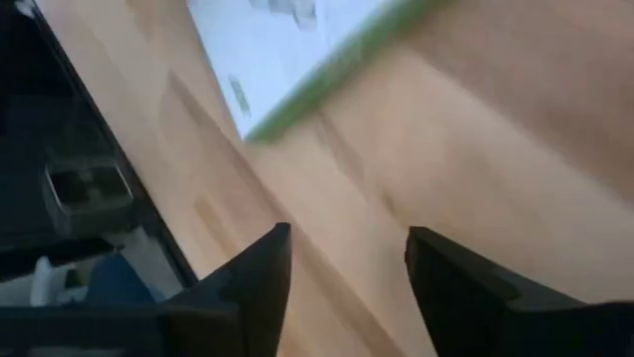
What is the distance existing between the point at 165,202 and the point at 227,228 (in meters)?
0.070

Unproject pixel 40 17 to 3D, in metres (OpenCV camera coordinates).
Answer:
(-0.310, -0.181, 0.367)

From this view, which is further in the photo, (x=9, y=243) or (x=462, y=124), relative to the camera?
(x=9, y=243)

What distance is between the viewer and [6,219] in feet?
5.526

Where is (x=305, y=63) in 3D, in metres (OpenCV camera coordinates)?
(-0.004, -0.045, 0.125)

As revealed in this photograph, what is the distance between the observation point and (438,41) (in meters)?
0.105

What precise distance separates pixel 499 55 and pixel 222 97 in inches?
5.32

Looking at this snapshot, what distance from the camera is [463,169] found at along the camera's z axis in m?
0.104

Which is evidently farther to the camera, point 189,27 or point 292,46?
point 189,27

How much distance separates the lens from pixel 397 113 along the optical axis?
0.382ft

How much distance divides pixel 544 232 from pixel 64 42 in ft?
1.399

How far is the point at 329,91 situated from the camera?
0.440ft

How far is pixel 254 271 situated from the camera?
0.232 ft

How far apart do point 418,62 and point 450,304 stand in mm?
78

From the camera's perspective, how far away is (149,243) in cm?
24.7

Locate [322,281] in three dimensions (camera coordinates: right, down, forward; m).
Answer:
(0.003, 0.047, 0.147)

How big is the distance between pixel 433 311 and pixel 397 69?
8.0cm

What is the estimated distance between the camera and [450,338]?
0.247 ft

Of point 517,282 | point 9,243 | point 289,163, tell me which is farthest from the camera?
point 9,243

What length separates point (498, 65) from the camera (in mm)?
95

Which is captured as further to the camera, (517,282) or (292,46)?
(292,46)

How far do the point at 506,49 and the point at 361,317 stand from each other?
4.39 inches

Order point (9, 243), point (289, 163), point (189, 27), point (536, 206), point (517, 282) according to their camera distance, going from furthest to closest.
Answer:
point (9, 243) → point (189, 27) → point (289, 163) → point (536, 206) → point (517, 282)
